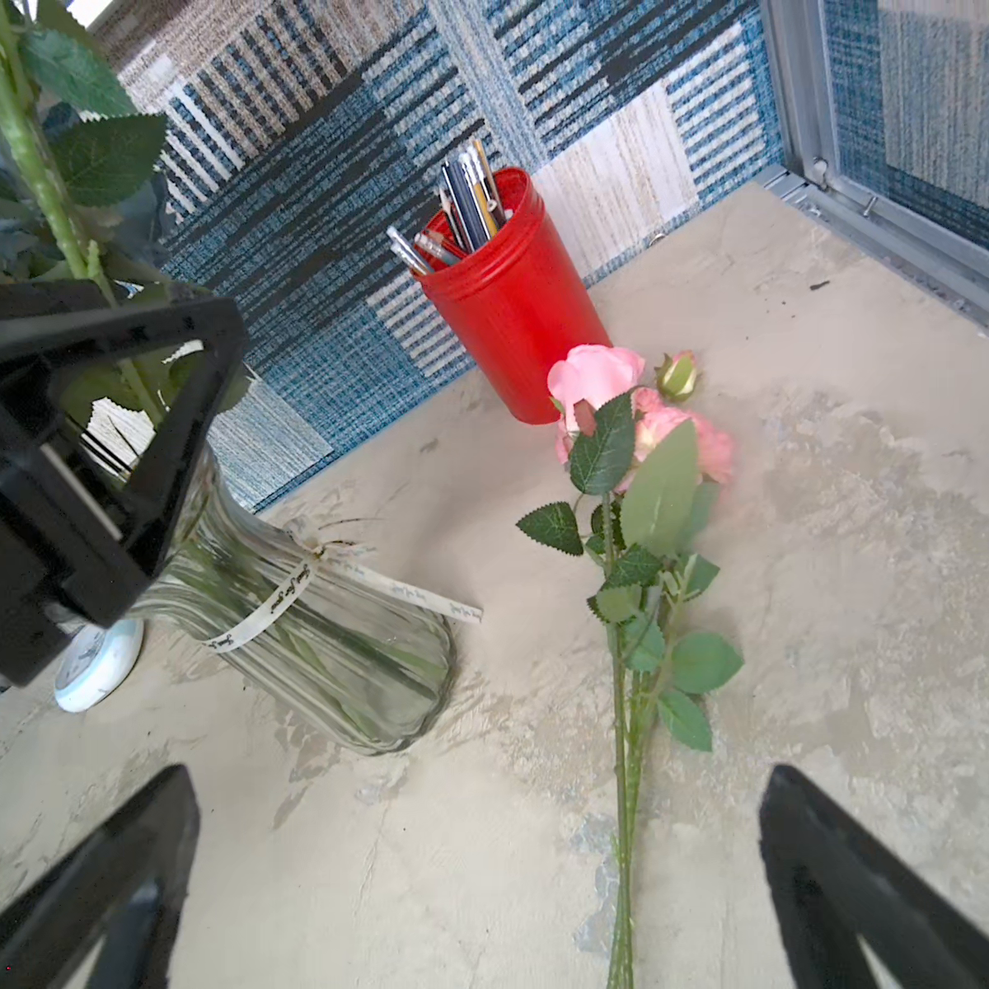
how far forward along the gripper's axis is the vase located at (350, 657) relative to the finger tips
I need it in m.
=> About 0.184 m.
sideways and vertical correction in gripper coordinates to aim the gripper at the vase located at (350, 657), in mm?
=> Left by 88 mm, down by 137 mm.
